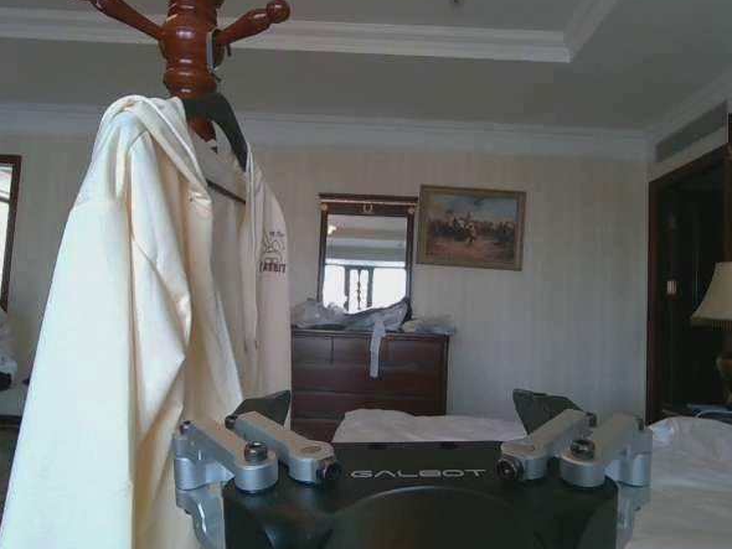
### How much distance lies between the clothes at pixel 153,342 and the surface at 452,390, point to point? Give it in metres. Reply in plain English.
Close to 3.40 m.

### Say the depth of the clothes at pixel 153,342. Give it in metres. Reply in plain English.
Somewhere near 0.46 m.

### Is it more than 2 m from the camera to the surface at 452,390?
Yes.

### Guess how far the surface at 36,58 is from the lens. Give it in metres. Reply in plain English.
That's 3.16 m.

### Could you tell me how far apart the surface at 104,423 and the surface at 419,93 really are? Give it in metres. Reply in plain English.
I get 3.29 m.

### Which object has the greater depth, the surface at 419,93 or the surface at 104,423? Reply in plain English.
The surface at 419,93.

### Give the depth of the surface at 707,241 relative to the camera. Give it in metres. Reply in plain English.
I'd estimate 3.46 m.

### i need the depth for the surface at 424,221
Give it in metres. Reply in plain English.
Close to 3.77 m.

